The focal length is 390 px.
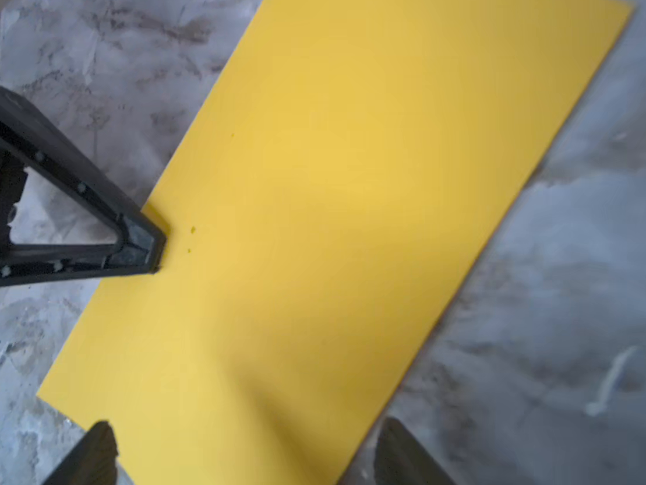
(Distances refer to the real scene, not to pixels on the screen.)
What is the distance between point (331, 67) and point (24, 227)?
0.591ft

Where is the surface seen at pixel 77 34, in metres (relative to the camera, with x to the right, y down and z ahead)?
(-0.146, -0.116, 0.203)

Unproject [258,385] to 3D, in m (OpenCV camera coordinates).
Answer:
(-0.022, 0.043, 0.128)

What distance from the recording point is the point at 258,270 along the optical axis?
0.132 metres

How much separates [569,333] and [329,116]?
0.086m

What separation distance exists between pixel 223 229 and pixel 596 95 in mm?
114

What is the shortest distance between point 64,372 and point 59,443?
3.4 centimetres

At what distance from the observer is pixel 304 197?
0.131 m

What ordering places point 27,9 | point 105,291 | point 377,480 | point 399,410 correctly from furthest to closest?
point 27,9
point 105,291
point 399,410
point 377,480

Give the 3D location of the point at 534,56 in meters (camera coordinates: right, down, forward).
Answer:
(0.059, -0.051, 0.125)

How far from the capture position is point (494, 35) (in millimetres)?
128

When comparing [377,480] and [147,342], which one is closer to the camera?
[377,480]

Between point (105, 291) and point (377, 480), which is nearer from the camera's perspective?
point (377, 480)

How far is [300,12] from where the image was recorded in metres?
0.139

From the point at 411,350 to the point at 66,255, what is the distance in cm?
11.0

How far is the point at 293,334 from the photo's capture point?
0.128 meters

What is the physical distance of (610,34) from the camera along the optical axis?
122mm

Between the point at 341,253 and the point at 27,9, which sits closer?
the point at 341,253

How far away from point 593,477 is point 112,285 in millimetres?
150

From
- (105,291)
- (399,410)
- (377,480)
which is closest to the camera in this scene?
(377,480)

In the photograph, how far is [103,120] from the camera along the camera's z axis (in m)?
0.182

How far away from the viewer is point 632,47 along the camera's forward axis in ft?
0.397

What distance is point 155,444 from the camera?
0.135 m
